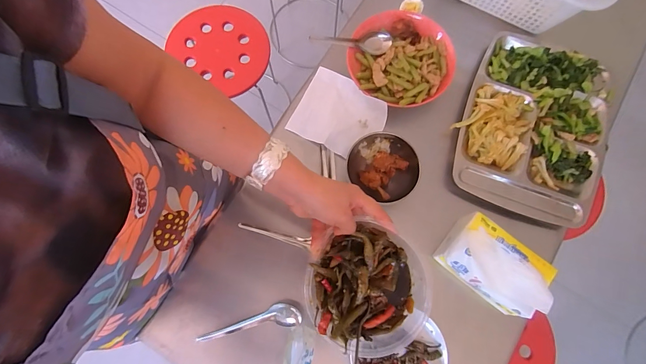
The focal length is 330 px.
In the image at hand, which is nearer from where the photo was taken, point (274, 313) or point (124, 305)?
point (124, 305)

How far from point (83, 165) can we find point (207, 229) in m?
0.395

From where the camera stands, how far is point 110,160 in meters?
0.232

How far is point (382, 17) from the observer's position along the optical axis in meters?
0.625

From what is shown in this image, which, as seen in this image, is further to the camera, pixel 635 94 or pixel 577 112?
pixel 635 94

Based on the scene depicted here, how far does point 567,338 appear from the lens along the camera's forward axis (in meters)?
1.345

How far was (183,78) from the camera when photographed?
0.325m

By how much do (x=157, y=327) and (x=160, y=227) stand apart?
0.820 ft

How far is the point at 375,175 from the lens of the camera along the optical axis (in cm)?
55.6

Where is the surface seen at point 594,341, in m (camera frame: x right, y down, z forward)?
(1.071, 0.629, 1.288)

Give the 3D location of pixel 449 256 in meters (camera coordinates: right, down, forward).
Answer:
(0.196, 0.116, 0.504)

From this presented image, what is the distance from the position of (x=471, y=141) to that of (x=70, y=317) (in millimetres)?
597

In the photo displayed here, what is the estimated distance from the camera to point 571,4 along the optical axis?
536 mm

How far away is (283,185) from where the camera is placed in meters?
0.371

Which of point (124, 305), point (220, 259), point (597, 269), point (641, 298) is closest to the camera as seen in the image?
point (124, 305)

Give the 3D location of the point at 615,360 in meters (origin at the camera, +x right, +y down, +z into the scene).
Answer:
(1.103, 0.673, 1.229)

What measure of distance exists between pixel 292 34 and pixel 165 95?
124.8 cm

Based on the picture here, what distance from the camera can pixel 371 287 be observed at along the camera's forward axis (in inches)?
16.79

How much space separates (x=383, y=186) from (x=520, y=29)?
44.3 centimetres

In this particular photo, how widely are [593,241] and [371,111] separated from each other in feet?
4.912

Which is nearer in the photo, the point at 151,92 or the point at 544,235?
the point at 151,92

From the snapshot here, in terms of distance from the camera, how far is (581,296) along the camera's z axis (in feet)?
4.405

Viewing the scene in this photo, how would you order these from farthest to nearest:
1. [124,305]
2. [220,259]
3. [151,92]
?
1. [220,259]
2. [124,305]
3. [151,92]
